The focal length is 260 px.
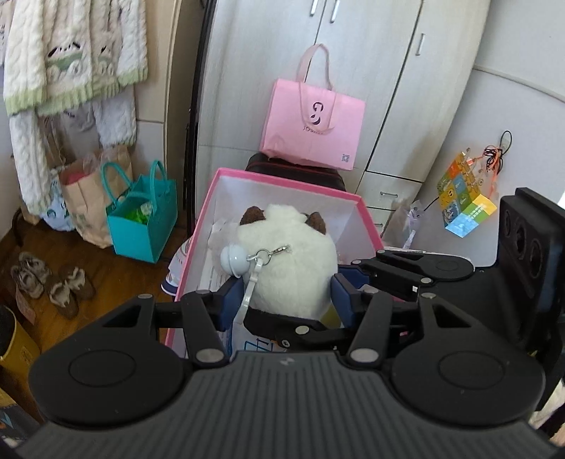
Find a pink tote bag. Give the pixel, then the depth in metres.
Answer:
[313, 124], 0.828 metres

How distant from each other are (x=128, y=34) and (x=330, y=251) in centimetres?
94.3

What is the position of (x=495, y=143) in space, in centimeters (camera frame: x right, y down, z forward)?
(79.5, -28.3, 72.9)

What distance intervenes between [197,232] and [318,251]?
138mm

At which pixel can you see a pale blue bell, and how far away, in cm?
[232,258], 14.5 cm

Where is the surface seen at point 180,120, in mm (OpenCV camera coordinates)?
(-473, -441, 1075)

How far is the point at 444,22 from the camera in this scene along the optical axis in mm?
671

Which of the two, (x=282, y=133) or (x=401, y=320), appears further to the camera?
(x=282, y=133)

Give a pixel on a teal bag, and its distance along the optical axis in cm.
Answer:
[141,215], 84.8 cm

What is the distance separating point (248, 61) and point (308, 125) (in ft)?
0.997

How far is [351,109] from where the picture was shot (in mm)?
827

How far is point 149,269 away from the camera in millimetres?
1029

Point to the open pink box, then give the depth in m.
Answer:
[283, 183], 0.347 m

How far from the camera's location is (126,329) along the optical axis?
0.061m

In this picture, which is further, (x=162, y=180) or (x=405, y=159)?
(x=405, y=159)

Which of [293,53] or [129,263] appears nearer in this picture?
[293,53]

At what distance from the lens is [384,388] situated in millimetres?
47

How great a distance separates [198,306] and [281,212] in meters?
0.094

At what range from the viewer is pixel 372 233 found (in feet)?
1.036

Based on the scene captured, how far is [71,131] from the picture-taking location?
895 mm

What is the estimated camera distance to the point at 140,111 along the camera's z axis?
0.925 meters
